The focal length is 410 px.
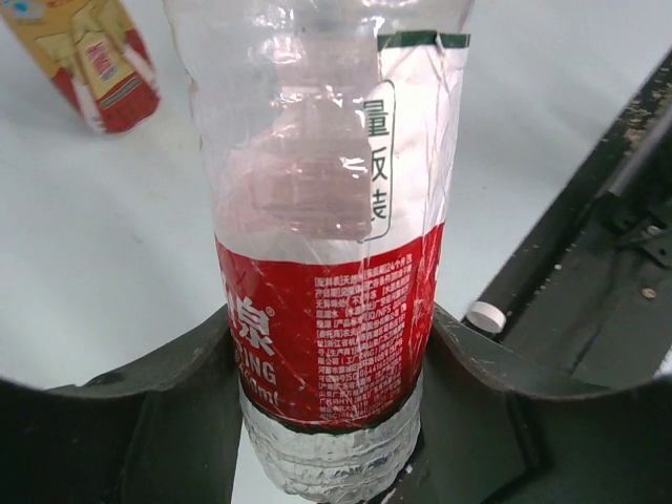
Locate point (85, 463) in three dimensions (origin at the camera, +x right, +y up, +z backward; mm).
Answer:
(-33, -27, -53)

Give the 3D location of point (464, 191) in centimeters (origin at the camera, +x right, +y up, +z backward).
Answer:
(11.2, 5.7, -36.6)

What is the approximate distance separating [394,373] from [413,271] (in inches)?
1.00

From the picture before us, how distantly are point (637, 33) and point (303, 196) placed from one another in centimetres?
54.7

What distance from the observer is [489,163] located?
0.377 metres

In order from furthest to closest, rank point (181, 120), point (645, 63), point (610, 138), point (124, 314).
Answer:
point (645, 63) → point (610, 138) → point (181, 120) → point (124, 314)

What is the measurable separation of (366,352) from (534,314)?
0.299 m

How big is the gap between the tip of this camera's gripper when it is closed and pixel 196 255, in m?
0.205

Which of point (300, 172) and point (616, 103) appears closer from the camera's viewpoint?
point (300, 172)

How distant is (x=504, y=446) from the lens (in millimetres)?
61

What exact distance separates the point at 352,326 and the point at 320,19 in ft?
0.179

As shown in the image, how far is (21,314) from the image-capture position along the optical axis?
29.5cm

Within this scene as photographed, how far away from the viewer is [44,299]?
0.300 meters

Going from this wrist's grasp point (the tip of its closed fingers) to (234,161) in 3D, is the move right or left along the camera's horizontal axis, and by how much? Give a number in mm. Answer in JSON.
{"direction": "left", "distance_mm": 17}

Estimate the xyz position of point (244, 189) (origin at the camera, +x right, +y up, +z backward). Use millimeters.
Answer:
(-17, 12, -75)

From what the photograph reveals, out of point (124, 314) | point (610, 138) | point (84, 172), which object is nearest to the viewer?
point (124, 314)

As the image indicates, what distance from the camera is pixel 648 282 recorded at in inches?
14.16

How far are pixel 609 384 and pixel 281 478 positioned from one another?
0.326 metres

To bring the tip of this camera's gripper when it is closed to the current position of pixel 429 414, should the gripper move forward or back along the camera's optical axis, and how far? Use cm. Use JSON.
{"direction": "back", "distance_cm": 3.9}

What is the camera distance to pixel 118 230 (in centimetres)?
32.0

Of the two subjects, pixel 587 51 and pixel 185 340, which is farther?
pixel 587 51

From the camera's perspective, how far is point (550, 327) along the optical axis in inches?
13.32

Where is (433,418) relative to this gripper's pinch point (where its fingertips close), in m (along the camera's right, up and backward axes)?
(0.027, -0.026, 0.041)

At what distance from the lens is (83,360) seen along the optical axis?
292 millimetres

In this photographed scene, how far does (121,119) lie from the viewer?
0.325 metres

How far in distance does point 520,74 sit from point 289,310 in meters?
0.425

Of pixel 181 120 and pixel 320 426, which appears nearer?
pixel 320 426
